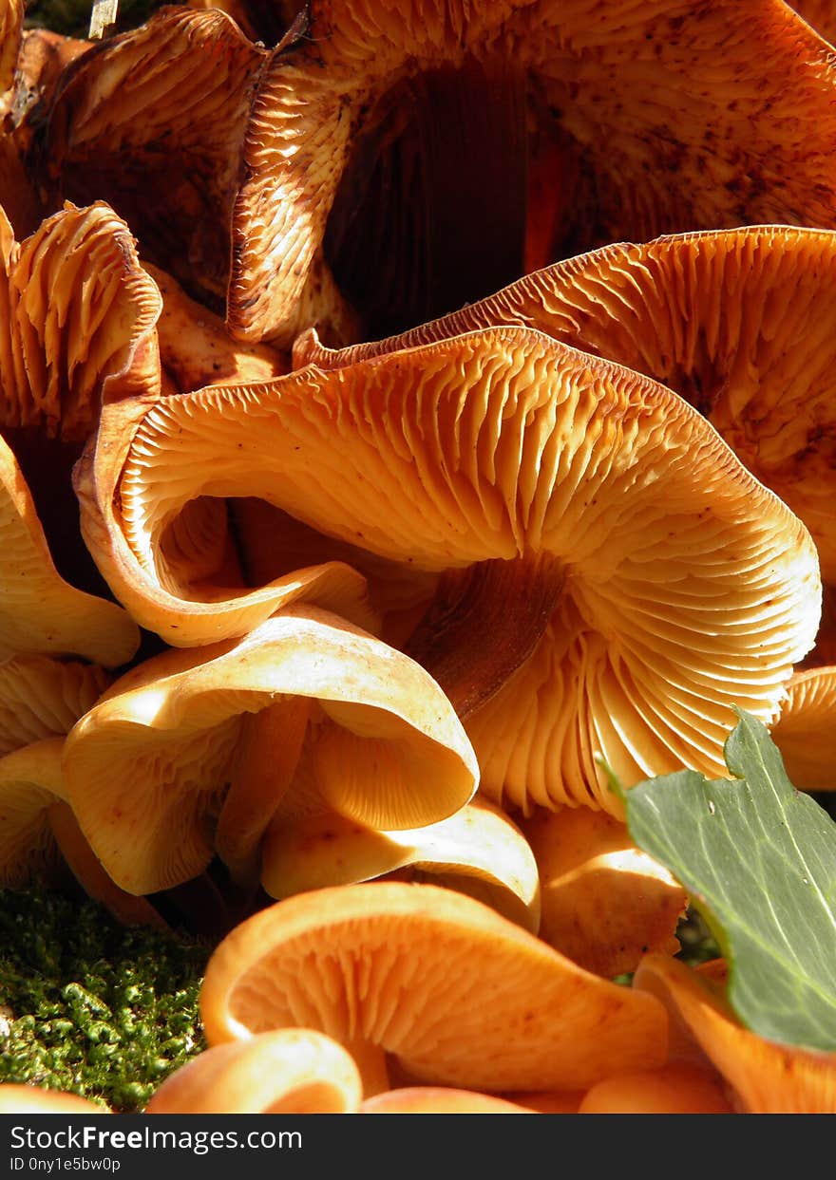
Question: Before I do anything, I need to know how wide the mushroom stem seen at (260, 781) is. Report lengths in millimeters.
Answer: 5 mm.

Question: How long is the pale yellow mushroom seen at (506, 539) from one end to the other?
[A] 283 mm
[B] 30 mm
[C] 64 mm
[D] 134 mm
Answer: C

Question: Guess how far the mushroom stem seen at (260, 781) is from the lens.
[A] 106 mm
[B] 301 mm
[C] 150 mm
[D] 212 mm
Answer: C

